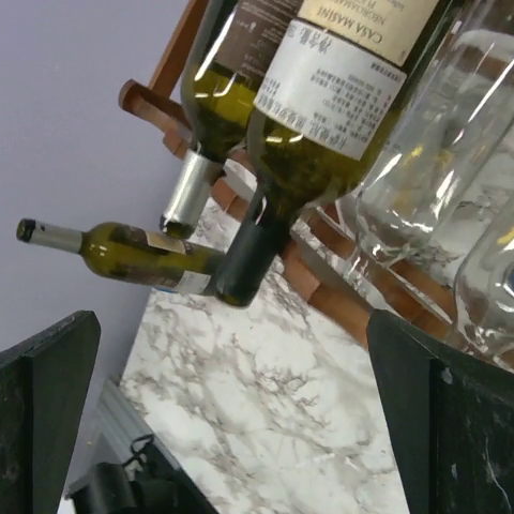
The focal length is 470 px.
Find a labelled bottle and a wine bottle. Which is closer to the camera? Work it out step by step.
Labelled bottle: at (357, 50), depth ~ 20.7 cm
Wine bottle: at (243, 24), depth ~ 27.6 cm
Comparison: 20.7 < 27.6
Closer: labelled bottle
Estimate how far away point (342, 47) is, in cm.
20.8
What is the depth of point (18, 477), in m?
0.096
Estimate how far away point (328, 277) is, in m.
0.246
